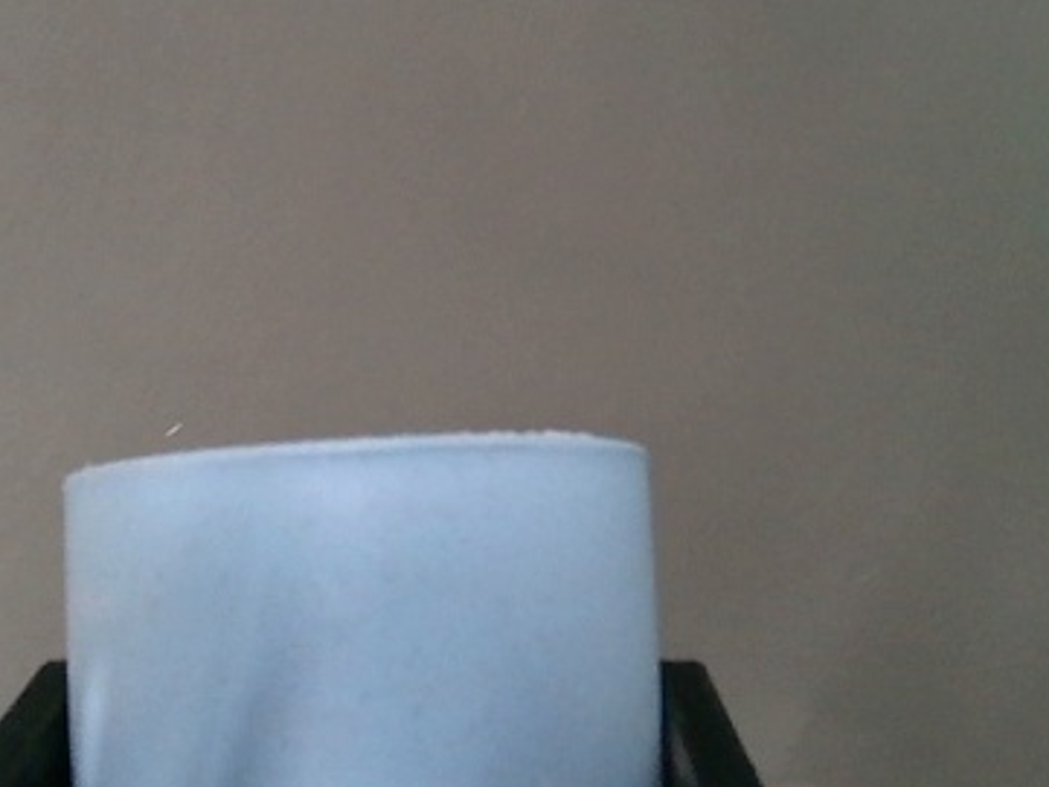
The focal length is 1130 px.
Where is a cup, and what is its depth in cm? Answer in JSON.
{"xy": [364, 657], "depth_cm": 10.3}
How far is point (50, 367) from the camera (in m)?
0.497
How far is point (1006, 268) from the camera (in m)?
0.534
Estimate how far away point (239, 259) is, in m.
0.495
